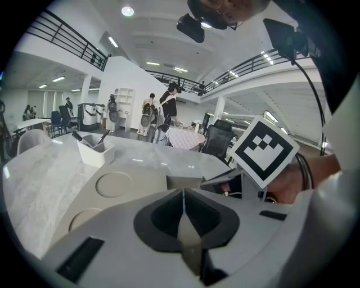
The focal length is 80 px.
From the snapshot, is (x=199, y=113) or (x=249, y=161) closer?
(x=249, y=161)

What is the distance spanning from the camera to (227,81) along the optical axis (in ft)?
9.430

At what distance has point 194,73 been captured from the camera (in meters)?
5.925

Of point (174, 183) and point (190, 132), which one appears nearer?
point (174, 183)

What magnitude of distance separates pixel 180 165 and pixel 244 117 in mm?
2586

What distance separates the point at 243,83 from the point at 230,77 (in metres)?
1.395

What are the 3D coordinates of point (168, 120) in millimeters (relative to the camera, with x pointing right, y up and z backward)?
(-250, 461, -1514)

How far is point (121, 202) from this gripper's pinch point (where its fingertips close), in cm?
12.9

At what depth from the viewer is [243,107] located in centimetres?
355.3

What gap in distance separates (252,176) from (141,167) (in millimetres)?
334

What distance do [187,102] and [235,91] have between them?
142.31 inches

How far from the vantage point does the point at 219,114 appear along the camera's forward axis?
3086mm

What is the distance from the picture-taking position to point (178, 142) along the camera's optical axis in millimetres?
1586

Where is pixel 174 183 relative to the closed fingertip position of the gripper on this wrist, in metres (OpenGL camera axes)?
(-0.031, -0.068, -0.142)

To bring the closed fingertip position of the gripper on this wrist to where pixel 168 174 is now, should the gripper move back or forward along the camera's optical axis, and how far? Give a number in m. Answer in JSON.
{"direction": "forward", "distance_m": 0.202}

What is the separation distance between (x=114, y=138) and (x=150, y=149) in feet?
0.949

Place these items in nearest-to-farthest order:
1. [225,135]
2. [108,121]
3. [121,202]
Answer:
[121,202], [225,135], [108,121]

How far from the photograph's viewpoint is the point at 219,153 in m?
1.520

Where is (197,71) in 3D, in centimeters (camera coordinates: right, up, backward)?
(123.5, 579.9, -539.4)

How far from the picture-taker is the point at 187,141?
161.9 centimetres

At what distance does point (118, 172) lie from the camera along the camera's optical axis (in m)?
0.183

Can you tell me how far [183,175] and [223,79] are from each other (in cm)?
478.3

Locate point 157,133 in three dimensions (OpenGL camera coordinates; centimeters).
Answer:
(-46.9, 21.7, -155.8)

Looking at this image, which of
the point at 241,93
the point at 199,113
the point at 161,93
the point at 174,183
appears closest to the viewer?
the point at 174,183

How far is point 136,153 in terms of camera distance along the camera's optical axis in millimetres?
390

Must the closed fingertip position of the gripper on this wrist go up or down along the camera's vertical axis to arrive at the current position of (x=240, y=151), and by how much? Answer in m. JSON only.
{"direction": "up", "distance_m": 0.045}

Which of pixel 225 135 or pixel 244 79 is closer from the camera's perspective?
pixel 225 135
